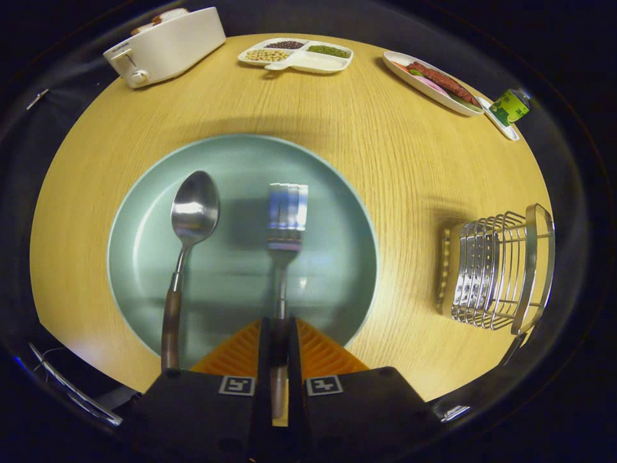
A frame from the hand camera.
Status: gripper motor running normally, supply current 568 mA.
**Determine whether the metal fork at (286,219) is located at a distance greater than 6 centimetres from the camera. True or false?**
True

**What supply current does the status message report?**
The reported supply current is 568 mA.

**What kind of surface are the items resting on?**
A light wooden tabletop

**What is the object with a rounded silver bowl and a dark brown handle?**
A spoon

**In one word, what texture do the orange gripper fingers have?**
Ridged

